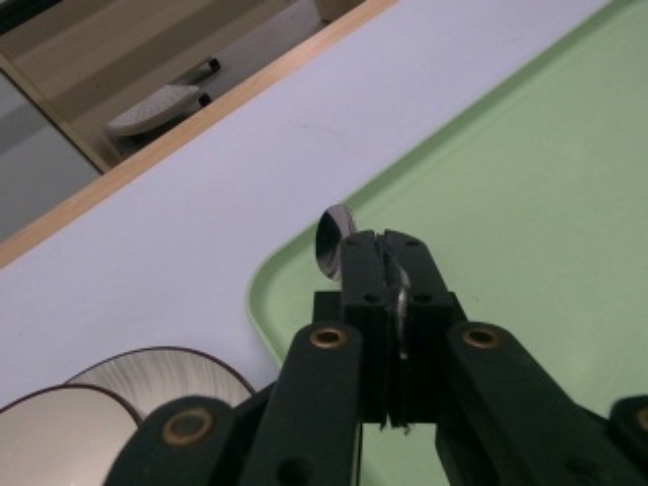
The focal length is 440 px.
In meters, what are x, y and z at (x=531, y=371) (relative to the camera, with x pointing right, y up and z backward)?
(0.030, -0.019, -0.063)

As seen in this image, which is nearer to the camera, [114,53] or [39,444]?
[39,444]

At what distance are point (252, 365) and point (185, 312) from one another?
69 mm

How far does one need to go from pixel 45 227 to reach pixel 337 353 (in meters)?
0.48

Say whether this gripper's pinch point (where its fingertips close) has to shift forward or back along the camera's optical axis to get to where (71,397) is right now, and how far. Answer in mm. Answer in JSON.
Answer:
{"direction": "forward", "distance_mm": 57}

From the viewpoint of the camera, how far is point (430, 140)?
28.5 centimetres

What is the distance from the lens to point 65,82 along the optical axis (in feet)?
3.96

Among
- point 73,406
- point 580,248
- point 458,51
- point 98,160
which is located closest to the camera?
point 73,406

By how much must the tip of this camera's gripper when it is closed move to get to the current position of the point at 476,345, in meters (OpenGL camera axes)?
(0.012, -0.009, 0.043)

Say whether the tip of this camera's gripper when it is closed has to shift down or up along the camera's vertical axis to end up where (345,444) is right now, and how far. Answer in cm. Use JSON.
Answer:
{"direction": "down", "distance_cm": 1.6}

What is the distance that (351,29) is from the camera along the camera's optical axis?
0.50 m

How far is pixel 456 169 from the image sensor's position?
0.890 ft

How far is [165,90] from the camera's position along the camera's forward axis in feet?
5.92

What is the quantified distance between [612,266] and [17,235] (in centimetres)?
52.9

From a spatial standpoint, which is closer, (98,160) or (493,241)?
(493,241)

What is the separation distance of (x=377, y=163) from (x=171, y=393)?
0.633 feet

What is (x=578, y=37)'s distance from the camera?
1.004 feet

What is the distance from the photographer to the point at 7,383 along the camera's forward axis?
11.62 inches

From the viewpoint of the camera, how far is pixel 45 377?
286 millimetres

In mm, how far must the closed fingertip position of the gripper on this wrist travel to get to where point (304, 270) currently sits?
151

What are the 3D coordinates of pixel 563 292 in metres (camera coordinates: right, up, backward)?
(0.109, -0.023, -0.196)

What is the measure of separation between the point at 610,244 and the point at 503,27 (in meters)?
0.24

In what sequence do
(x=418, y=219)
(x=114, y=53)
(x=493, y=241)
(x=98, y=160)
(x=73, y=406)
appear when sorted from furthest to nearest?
(x=98, y=160) > (x=114, y=53) > (x=418, y=219) > (x=493, y=241) > (x=73, y=406)

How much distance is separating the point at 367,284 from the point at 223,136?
1.147 ft

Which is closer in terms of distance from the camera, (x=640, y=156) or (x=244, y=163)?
(x=640, y=156)

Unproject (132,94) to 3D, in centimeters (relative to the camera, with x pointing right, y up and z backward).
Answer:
(-56.8, 44.3, -131.5)

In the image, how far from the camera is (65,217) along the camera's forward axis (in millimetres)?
447
